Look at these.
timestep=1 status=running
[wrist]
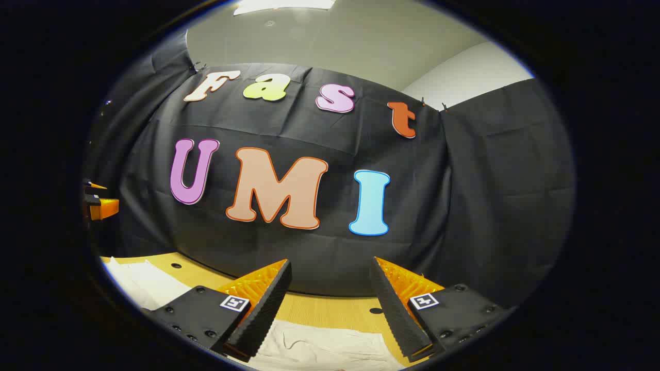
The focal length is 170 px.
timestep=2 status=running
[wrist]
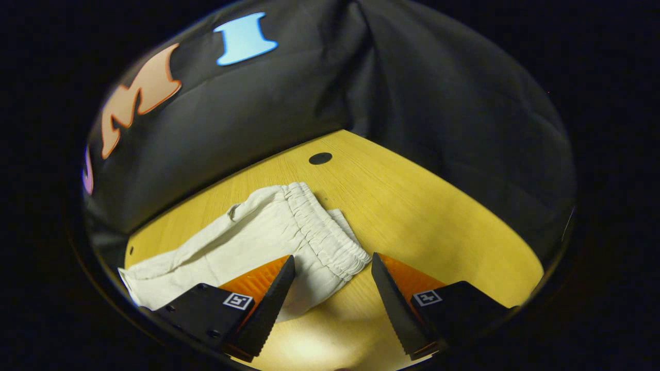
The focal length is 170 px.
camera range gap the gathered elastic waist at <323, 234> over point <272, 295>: 3.6 inches
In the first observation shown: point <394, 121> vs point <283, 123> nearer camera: Point <283, 123>
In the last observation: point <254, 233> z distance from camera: 7.9 inches
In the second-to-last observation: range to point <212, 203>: 20.8 inches
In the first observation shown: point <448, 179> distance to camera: 29.7 inches
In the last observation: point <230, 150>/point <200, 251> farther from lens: Point <230, 150>
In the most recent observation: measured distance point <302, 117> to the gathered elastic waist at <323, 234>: 15.0 inches
